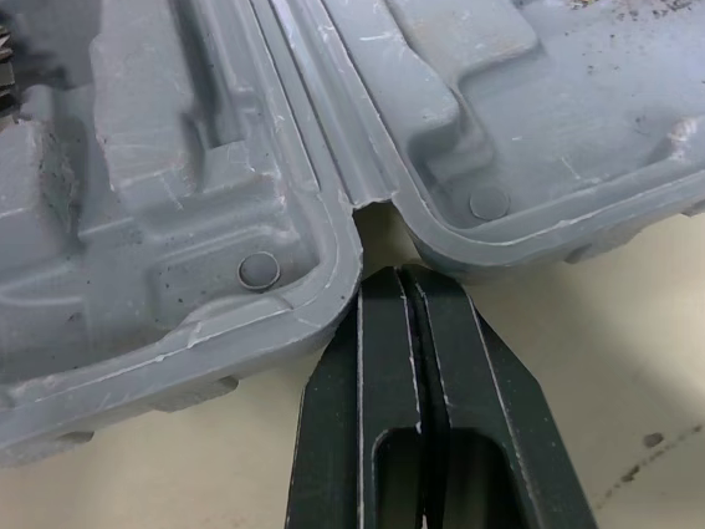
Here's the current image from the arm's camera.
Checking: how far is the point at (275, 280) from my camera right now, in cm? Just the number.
9.0
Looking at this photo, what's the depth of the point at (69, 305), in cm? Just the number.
9.6
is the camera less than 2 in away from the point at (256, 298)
nope
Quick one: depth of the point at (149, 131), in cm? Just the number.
9.9
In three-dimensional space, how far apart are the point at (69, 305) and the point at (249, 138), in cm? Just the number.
4.9
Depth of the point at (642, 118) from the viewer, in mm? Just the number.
103
